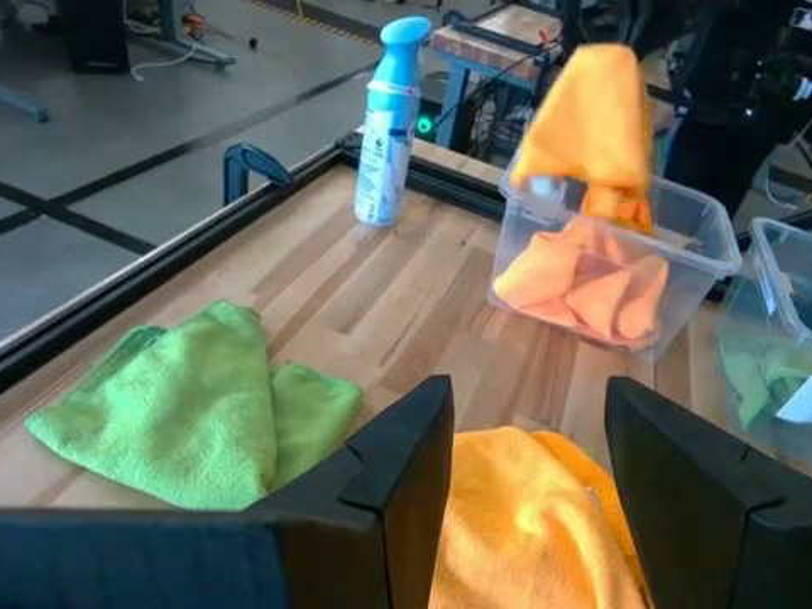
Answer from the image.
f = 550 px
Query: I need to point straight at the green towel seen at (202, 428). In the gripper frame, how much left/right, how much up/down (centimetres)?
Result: 21.3 cm left, 15.6 cm down
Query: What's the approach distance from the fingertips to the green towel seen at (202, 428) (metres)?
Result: 0.238 m
